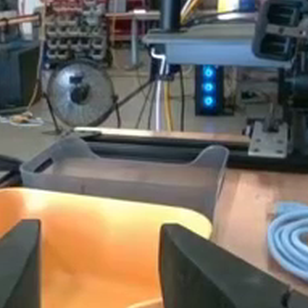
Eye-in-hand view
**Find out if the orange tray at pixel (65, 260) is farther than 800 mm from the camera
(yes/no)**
no

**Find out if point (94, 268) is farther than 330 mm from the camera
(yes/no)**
yes

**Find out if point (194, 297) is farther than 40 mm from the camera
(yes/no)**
yes

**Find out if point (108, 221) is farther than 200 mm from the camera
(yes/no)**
yes

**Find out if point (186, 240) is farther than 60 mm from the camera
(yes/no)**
yes

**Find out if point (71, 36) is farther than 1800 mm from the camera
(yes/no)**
yes

